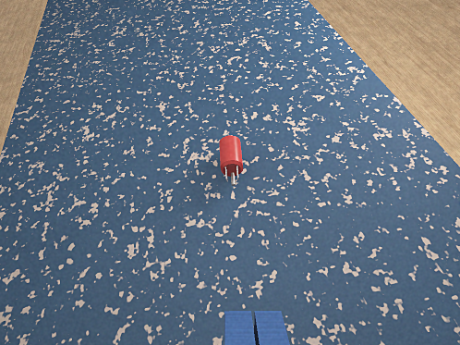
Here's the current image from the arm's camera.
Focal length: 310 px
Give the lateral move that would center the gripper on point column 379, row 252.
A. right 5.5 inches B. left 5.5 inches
A.
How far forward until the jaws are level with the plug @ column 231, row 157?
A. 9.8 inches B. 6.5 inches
A.
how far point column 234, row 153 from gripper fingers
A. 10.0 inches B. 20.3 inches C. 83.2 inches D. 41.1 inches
A.
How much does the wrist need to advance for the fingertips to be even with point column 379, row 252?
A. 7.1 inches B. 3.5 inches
A.
